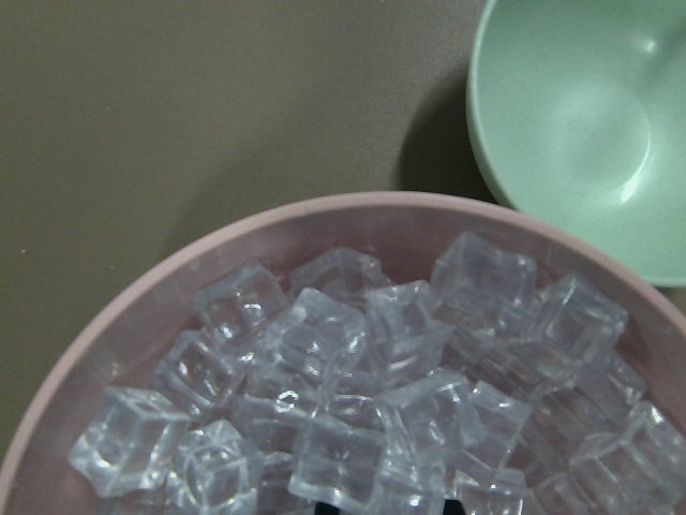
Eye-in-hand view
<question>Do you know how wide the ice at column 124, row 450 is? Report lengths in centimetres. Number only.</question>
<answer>3</answer>
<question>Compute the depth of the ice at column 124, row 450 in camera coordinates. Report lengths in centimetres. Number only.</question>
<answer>15</answer>
